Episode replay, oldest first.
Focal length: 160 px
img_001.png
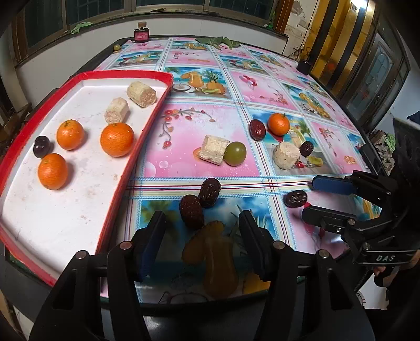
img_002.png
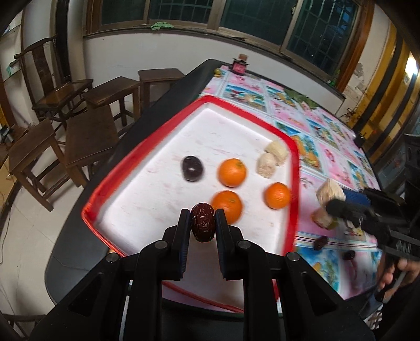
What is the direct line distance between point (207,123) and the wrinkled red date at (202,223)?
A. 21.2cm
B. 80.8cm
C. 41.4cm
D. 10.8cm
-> A. 21.2cm
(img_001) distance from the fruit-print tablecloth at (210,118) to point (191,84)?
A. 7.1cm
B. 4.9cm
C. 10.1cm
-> C. 10.1cm
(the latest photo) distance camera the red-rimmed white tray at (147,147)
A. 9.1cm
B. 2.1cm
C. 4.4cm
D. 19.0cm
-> D. 19.0cm
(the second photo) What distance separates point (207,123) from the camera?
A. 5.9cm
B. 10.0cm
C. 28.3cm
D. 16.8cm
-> C. 28.3cm
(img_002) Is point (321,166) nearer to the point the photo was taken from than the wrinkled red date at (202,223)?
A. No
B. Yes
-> A. No
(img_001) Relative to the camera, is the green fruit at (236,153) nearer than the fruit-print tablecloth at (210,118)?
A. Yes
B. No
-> A. Yes
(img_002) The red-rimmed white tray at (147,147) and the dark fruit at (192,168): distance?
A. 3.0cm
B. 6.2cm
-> B. 6.2cm
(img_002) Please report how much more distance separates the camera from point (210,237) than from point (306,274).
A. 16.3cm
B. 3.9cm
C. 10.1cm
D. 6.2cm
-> D. 6.2cm
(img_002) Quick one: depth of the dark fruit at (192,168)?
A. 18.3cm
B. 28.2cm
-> A. 18.3cm
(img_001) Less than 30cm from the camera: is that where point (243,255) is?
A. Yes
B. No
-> A. Yes
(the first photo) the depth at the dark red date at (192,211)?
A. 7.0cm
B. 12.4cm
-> B. 12.4cm
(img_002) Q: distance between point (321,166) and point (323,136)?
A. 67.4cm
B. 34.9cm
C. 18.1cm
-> C. 18.1cm
